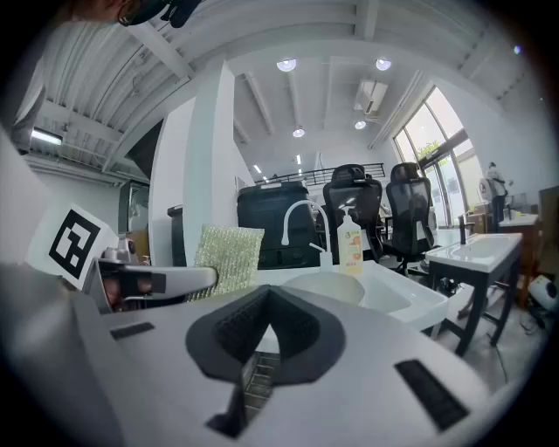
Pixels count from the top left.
Question: Tell me if the spot at (249,260) is beyond 10 inches from the camera.
Answer: No.

Question: how far is the spot at (280,149) from the spot at (264,178) in real life
Tell me briefly.
Answer: Around 59.5 inches, point to point.

Question: Ranking the spot at (264,178) and the spot at (208,292) by distance from the camera, which comes out farther? Tell me briefly.
Answer: Farther: the spot at (264,178)

Question: Tell me the distance from the camera to the spot at (337,147). Tell me briefly.
Answer: The spot at (337,147) sits about 204.9 inches away.

Question: Can you tell me which is farther away, the spot at (280,149) or the spot at (265,193)? Tell me briefly.
Answer: The spot at (280,149) is further.

